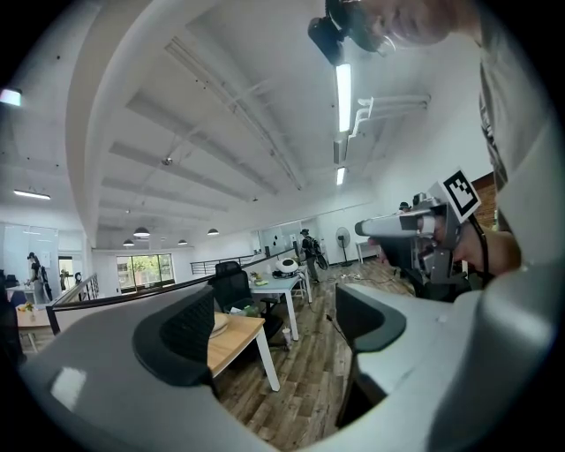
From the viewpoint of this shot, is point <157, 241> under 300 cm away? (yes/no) no
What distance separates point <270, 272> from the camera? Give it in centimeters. 246.5 cm
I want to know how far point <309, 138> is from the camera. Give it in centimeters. 286.5 cm
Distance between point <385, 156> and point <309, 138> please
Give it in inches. 102.7 in
